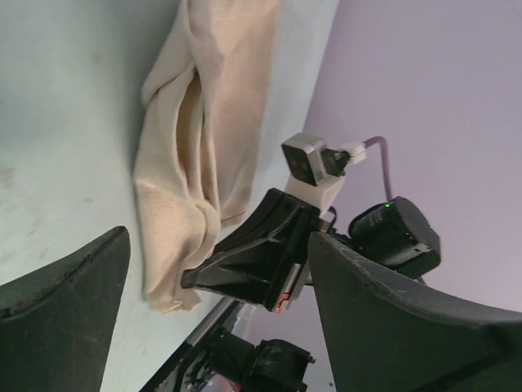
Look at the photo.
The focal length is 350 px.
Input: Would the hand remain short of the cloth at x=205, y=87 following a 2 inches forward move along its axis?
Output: yes
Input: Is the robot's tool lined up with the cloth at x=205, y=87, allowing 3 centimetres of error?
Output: yes
